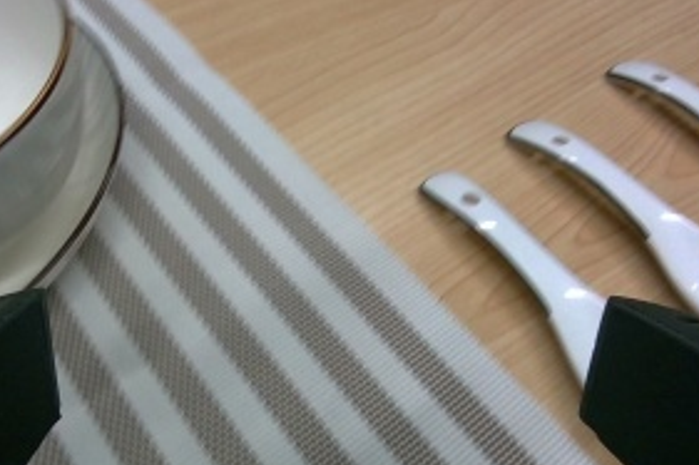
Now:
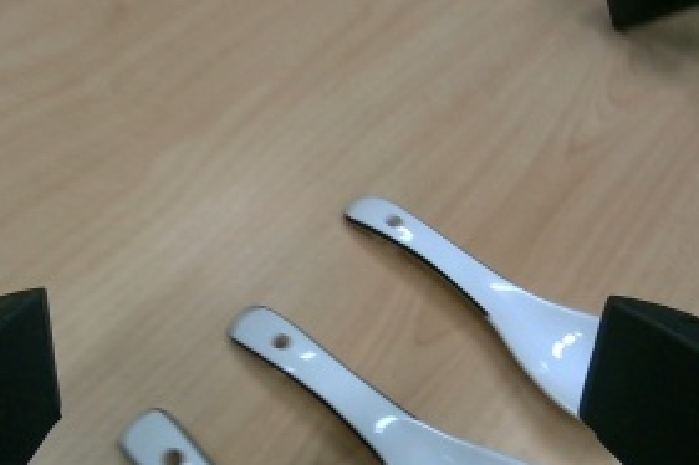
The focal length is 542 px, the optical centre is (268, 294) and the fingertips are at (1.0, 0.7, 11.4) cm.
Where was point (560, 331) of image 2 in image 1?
out of view
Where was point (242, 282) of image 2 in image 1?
[516, 105]
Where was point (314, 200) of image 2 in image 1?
[580, 58]
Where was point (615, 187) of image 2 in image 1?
out of view
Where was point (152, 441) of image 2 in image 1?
[453, 187]
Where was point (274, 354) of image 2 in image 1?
[556, 148]
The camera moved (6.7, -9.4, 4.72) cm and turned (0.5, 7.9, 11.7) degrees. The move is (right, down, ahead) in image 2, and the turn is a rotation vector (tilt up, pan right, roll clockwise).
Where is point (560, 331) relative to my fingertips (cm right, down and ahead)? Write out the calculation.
Same point in image 1: out of view, so can't triangulate
Depth ~ 18.7 cm
Right of the camera = (x - centre x) * depth / focal length = (560 - 268) * 18.7 / 542 = 10.1 cm
Down from the camera = (y - centre y) * depth / focal length = (331 - 294) * 18.7 / 542 = 1.3 cm
From the fingertips = (right, down, depth) - fingertips = (10.1, 1.3, 18.7) - (1.0, 0.7, 11.4) = (9.1, 0.6, 7.3) cm
Is that point where the fingertips would close? no
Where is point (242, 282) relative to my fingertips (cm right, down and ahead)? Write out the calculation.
Same point in image 1: (516, 105)
Lens distortion: small
With the camera's turn undone = (516, 105) rotated by (-0.5, -7.9, -11.7) degrees = (390, 82)
Parallax in y = 82 - 282 = -200 px
Pixels from centre = 82 - 294 = -212 px
Depth = (focal length * move down - pixels from centre * move ahead) / parallax = (542 * (-9.4) - (-212) * 4.72) / (-200) = (-5094.8 - (-1000.64)) / (-200) = -4094.16 / (-200) = 20.5 cm
Right of the camera = (x - centre x) * depth / focal length = (242 - 268) * 20.5 / 542 = -1.0 cm
Down from the camera = (y - centre y) * depth / focal length = (282 - 294) * 20.5 / 542 = -0.5 cm
From the fingertips = (right, down, depth) - fingertips = (-1.0, -0.5, 20.5) - (1.0, 0.7, 11.4) = (-2.0, -1.2, 9.1) cm
Is that point where the fingertips would close? no
